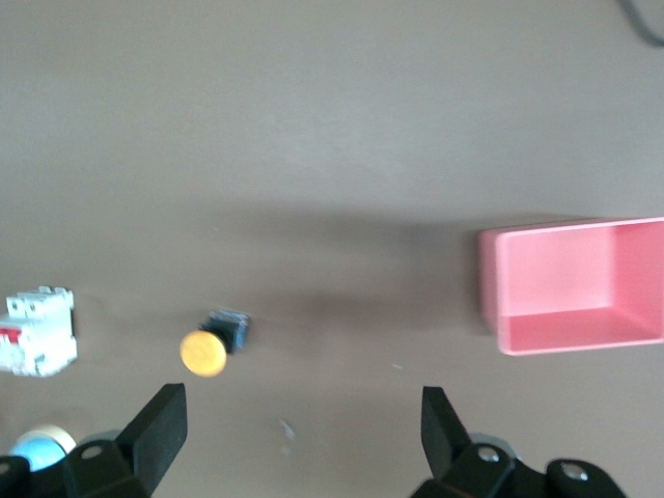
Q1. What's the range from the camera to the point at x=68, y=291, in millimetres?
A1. 424

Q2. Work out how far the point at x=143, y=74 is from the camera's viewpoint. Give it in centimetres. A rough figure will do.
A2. 38

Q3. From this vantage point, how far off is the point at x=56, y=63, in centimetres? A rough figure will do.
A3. 38

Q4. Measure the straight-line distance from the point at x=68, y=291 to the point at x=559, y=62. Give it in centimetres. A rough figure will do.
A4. 54

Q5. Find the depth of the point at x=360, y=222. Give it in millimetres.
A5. 403

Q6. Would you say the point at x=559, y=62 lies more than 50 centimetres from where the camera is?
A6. No

